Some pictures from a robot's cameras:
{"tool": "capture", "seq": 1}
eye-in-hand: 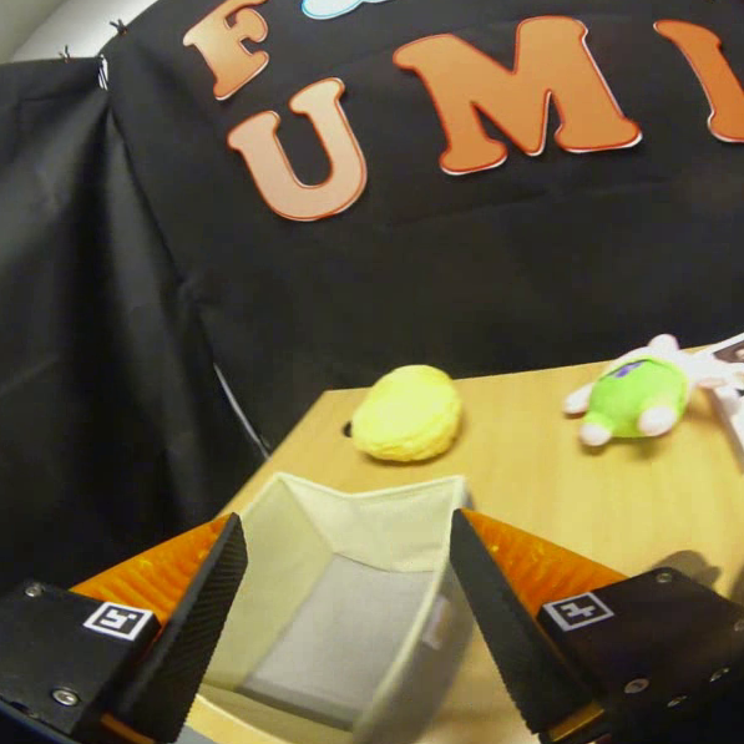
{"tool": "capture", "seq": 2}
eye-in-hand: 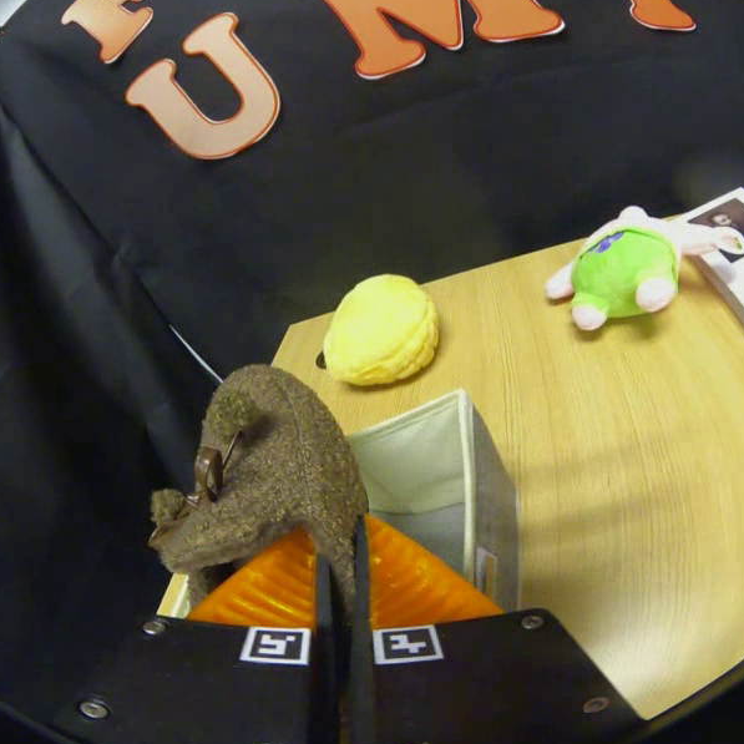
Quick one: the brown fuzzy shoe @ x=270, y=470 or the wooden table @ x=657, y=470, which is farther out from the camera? wooden table
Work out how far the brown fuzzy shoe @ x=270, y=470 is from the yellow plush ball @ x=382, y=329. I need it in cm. 36.9
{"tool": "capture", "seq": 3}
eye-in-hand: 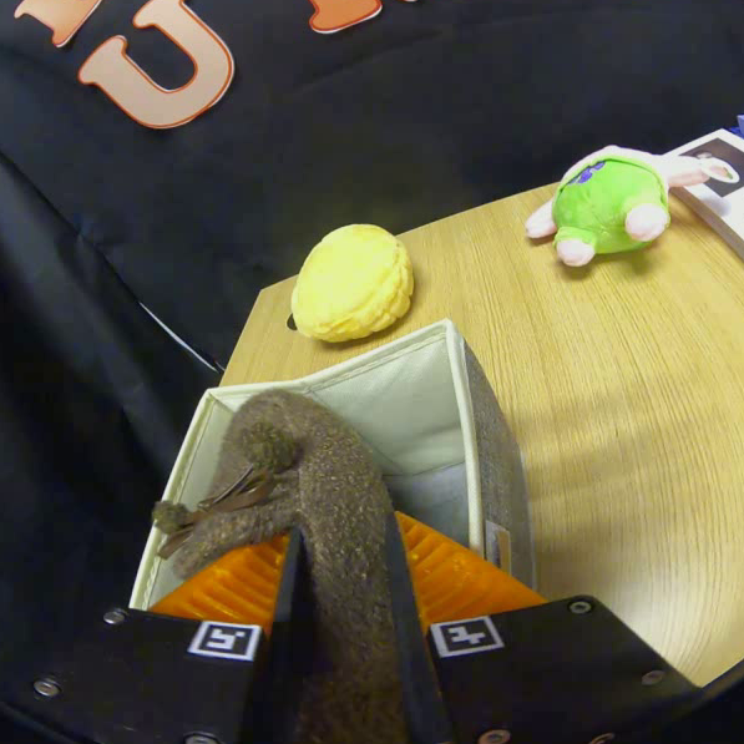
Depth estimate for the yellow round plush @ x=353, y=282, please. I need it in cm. 45.2
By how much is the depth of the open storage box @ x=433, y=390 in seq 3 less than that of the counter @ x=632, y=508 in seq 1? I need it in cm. 8.3
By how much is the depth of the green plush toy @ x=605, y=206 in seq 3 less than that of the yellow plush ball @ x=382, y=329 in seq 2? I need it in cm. 18.1
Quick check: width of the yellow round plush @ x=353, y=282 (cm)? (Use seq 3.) 14.1
